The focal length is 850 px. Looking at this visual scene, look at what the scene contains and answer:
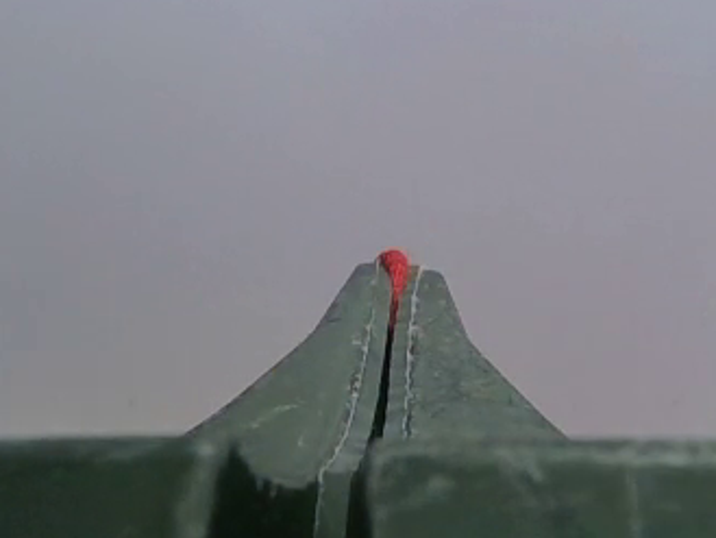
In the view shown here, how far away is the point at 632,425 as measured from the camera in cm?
75.1

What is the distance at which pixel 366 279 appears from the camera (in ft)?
0.44

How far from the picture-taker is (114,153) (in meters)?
0.66

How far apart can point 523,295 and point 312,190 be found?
0.19 meters

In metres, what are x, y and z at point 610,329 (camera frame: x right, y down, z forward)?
(0.210, 0.050, 0.700)

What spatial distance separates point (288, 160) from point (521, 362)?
0.864 feet

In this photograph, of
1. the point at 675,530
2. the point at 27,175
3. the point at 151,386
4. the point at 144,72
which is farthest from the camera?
the point at 151,386

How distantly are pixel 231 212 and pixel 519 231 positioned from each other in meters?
0.23

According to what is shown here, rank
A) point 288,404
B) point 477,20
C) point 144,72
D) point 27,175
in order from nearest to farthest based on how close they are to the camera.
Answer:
1. point 288,404
2. point 477,20
3. point 144,72
4. point 27,175

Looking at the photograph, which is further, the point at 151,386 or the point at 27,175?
the point at 151,386

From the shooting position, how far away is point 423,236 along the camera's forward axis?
0.67 metres

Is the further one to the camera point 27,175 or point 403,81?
point 27,175

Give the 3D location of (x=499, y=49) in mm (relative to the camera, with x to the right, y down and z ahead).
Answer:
(98, -153, 576)

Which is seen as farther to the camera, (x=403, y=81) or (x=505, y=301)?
(x=505, y=301)

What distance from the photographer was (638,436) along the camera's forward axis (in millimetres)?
756

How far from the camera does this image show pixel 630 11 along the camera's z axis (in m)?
0.55

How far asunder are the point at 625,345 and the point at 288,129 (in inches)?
13.03

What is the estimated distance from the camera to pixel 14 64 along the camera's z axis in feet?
2.05

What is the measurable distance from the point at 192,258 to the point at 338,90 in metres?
0.19

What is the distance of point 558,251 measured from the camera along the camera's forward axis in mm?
665

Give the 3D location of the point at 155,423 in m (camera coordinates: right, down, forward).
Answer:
(-0.181, 0.137, 0.802)

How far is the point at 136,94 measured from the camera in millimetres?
629

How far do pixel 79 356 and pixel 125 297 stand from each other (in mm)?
81
